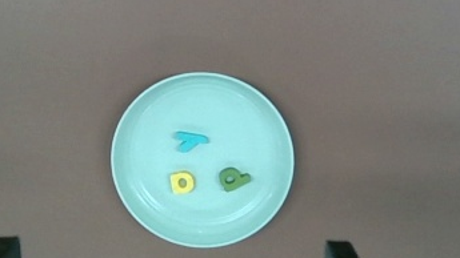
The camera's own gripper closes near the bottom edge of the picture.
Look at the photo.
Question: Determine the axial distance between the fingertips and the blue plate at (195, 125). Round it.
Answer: I'd say 16 inches.

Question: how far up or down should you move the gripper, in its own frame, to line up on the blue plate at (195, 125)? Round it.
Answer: Move the gripper 2 inches down.

